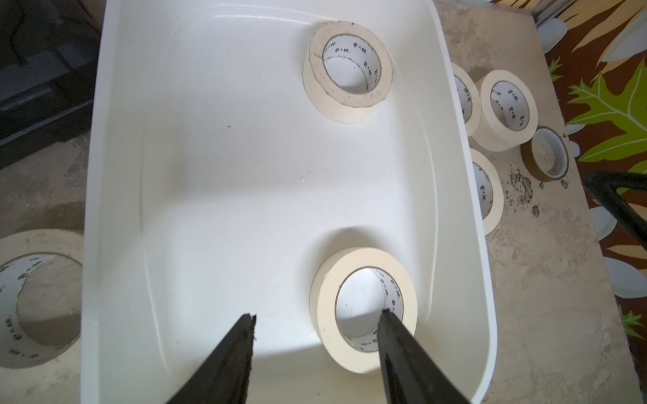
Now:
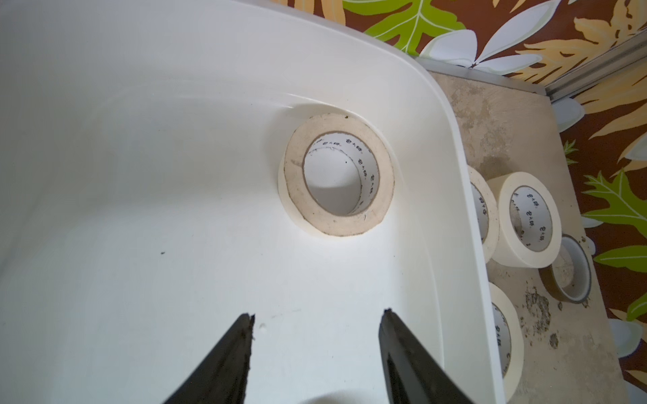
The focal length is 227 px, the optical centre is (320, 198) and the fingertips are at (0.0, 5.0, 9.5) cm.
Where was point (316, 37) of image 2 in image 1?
out of view
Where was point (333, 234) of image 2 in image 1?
[348, 105]
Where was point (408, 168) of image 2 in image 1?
[404, 63]
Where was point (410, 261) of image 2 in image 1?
[409, 133]
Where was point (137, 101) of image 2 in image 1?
[199, 21]
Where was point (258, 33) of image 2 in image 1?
out of view
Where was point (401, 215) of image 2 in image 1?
[400, 102]
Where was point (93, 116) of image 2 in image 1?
[174, 30]
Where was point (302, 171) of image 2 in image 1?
[322, 62]
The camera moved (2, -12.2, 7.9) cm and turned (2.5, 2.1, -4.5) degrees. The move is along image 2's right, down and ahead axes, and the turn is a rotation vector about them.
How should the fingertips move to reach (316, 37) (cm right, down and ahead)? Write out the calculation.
In image 1: out of view, so can't triangulate
Estimated depth ≈ 18.6 cm
Right of the camera ≈ -0.4 cm
Down from the camera ≈ -12.4 cm
Offset = (right, down, depth) - fingertips = (-0.4, -12.4, 18.6) - (0.0, 5.0, 9.5) = (-0.4, -17.4, 9.1) cm
Between the fingers? no
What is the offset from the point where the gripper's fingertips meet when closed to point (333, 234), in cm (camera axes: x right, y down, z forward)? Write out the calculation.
In image 1: (348, 105)
Lens distortion: small, but non-square pixels can throw off triangulation
Estimated depth ≈ 20.4 cm
Right of the camera ≈ 1.1 cm
Down from the camera ≈ 3.1 cm
Offset = (right, down, depth) - fingertips = (1.1, 3.1, 20.4) - (0.0, 5.0, 9.5) = (1.1, -1.9, 10.9) cm
Between the fingers? no
